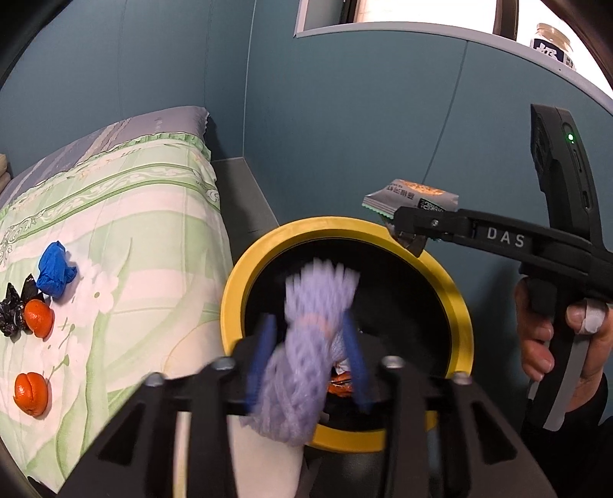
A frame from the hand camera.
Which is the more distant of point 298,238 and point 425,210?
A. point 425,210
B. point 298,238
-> B
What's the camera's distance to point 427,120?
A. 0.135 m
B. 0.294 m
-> B
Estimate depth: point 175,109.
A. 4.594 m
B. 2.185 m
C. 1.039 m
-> C
